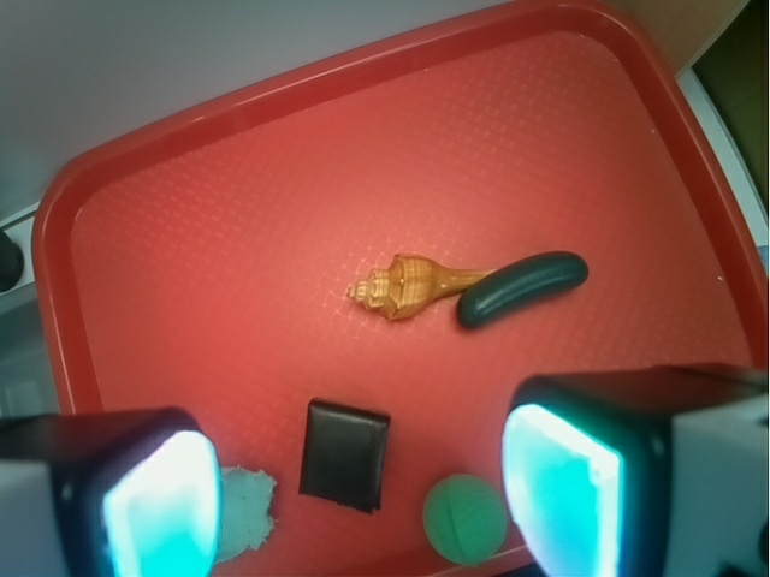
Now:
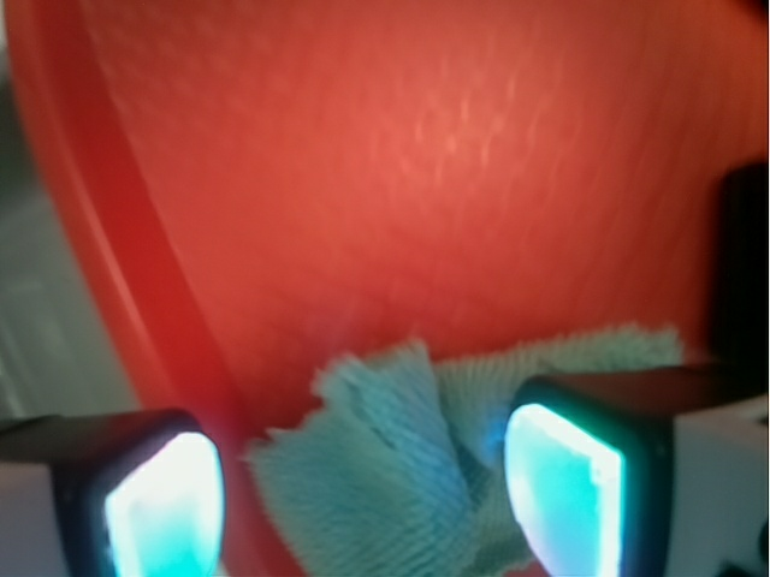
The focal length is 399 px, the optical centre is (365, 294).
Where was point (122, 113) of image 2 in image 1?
[87, 331]
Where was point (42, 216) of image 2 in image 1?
[43, 368]
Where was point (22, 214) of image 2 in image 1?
[33, 364]
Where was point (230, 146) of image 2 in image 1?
[129, 355]
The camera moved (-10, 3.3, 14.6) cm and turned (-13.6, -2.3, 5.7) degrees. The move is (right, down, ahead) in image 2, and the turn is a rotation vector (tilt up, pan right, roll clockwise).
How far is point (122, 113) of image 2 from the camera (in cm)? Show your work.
Match in image 1: (87, 331)
Lens distortion: too large to triangulate
Depth ≈ 10.7 cm
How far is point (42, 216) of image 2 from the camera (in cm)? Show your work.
Match in image 1: (43, 368)
Lens distortion: too large to triangulate
Depth ≈ 11.6 cm
